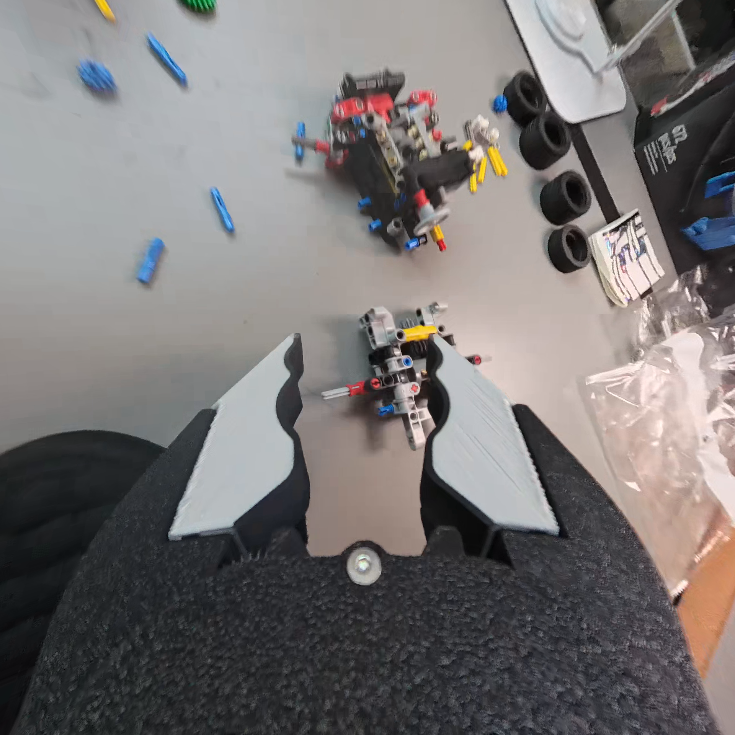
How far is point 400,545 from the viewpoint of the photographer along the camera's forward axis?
196 mm

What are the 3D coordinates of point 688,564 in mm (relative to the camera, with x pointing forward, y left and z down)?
(300, -312, 191)

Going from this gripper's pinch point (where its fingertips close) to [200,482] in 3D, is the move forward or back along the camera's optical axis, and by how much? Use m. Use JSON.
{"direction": "back", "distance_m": 0.083}

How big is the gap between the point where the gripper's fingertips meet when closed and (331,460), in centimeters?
8.1

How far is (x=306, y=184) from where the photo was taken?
20.0cm

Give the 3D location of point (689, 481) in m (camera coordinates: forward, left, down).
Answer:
(0.312, -0.326, 0.115)

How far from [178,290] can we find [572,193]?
1.156 feet

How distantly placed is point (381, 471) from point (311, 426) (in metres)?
0.055

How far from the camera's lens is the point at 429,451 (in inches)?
3.05

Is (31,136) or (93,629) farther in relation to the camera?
(31,136)

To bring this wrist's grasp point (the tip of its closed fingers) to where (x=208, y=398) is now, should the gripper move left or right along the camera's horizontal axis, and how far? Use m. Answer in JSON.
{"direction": "left", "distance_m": 0.084}

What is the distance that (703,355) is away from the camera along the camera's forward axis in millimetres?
320

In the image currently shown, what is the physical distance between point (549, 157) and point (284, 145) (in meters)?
0.243

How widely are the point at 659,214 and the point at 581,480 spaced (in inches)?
19.40

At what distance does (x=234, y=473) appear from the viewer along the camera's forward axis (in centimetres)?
7.2

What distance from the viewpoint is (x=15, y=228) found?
13.9cm

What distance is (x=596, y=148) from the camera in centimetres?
34.8

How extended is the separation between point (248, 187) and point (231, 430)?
0.538 ft

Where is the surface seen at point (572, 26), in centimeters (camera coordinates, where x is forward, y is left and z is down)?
(33.3, -22.2, -36.8)

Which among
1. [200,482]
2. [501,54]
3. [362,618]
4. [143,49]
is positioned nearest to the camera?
[362,618]

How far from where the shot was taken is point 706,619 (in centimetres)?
27.2

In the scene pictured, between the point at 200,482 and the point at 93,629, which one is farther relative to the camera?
the point at 200,482

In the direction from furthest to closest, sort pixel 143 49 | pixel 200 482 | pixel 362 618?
pixel 143 49 > pixel 200 482 > pixel 362 618

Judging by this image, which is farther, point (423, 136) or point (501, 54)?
point (501, 54)

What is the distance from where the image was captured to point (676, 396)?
12.00 inches

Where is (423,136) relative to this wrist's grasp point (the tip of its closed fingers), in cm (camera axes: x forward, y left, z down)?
(4.9, -3.7, -13.6)

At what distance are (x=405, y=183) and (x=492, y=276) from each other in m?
0.117
